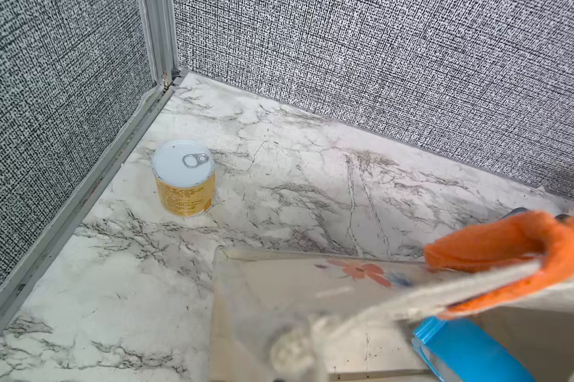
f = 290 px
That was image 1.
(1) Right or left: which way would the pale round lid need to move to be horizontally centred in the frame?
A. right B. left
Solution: A. right
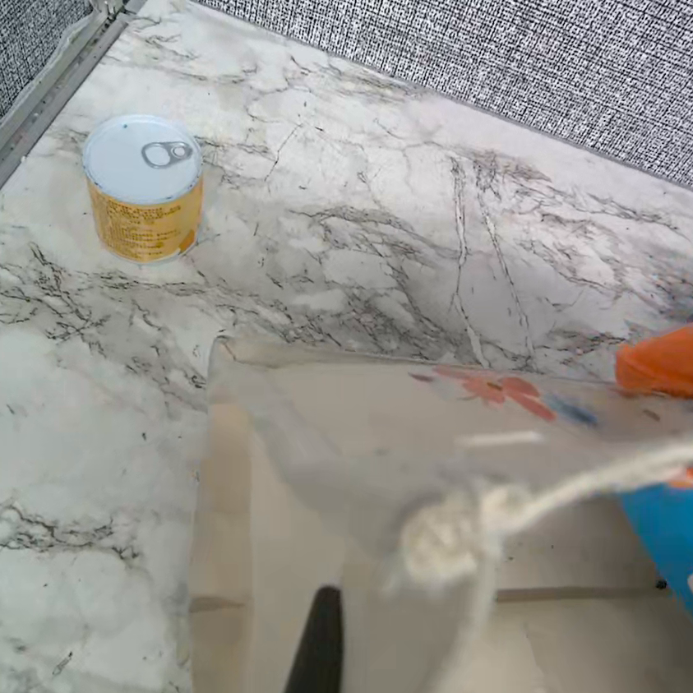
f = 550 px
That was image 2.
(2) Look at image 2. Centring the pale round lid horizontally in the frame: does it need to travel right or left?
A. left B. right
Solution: B. right
